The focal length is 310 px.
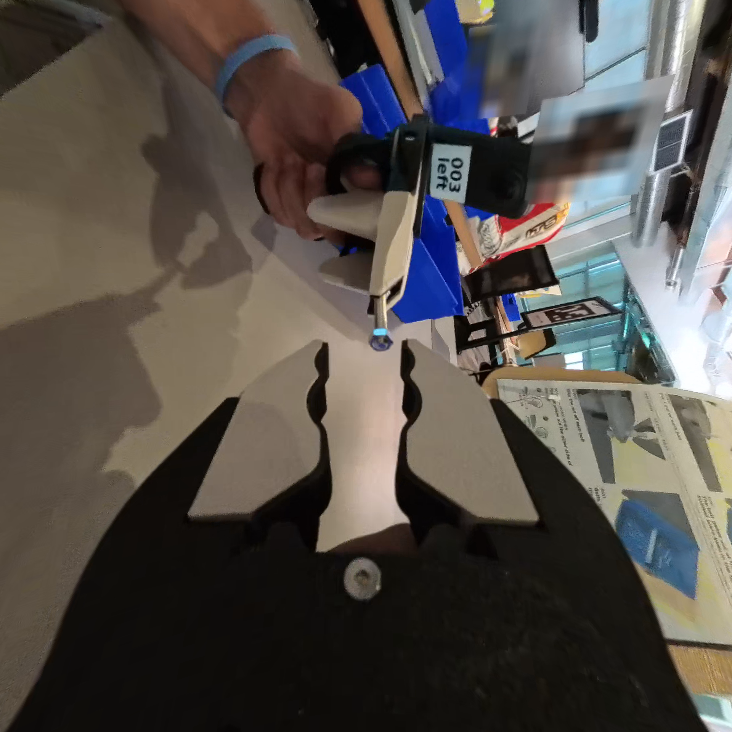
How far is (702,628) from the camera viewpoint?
12.10 inches

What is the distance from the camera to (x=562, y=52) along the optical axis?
2.842 metres

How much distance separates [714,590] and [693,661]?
0.074 meters

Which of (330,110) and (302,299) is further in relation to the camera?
(302,299)

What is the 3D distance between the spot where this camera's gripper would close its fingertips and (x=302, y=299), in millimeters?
195

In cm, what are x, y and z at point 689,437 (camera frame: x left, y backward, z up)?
(-42.4, -40.2, -9.3)

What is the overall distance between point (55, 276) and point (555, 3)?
4.254 metres

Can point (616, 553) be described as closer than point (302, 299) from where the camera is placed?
Yes

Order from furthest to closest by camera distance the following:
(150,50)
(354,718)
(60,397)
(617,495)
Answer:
(617,495) → (150,50) → (60,397) → (354,718)

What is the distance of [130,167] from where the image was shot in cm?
19.7

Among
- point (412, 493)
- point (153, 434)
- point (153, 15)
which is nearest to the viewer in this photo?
point (412, 493)

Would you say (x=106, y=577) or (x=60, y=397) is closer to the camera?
(x=106, y=577)

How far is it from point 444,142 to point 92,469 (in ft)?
0.959

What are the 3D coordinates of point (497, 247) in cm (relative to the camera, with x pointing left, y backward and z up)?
(-47.2, -110.1, 42.6)

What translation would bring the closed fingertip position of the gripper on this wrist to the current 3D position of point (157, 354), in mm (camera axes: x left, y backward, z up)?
(126, -43, -3)

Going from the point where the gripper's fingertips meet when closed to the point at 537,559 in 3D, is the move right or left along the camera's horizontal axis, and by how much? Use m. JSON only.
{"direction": "right", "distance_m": 0.031}

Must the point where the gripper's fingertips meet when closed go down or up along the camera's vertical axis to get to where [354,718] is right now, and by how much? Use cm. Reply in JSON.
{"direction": "down", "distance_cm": 5.2}

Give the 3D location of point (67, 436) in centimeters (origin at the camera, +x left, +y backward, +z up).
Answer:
(14.1, -14.5, -3.3)

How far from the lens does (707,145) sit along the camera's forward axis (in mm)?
3575

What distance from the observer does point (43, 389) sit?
0.142 meters

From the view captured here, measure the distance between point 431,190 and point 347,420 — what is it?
234mm

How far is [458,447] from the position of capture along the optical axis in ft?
0.254

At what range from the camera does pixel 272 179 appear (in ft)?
0.683

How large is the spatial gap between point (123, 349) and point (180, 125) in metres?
0.188

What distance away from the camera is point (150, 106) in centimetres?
21.8

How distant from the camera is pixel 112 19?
20.9cm

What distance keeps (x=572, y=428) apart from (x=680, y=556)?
16.1cm
